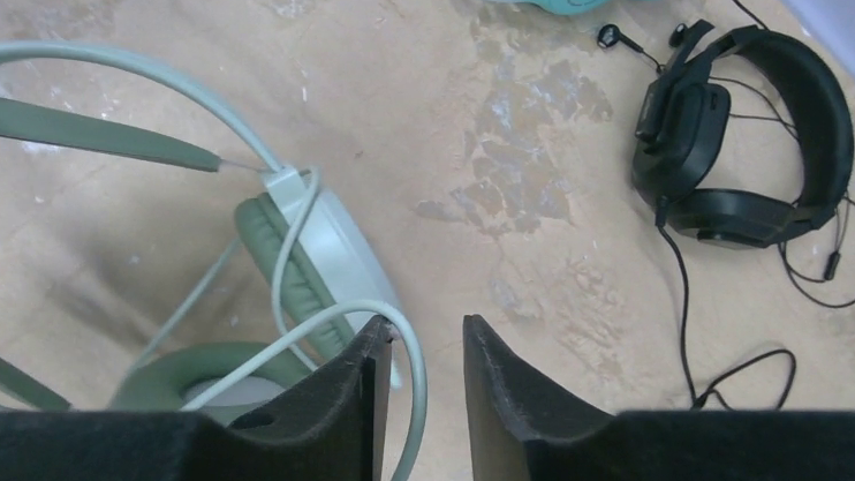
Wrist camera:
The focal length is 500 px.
If someone pokes the right side of the small black headphones near <736, 218> from the camera's perspective, does it slide farther or closer with respect to the teal cat-eared headphones near <302, 241>? closer
Imagine walking toward the camera from a point far beyond both objects along its line of sight. Which would you reach second, the teal cat-eared headphones near <302, 241> or the small black headphones near <736, 218>? the teal cat-eared headphones
To shift a zoomed-in viewing window from the teal cat-eared headphones near <302, 241> over to the small black headphones near <736, 218>, would the window move right or left? right
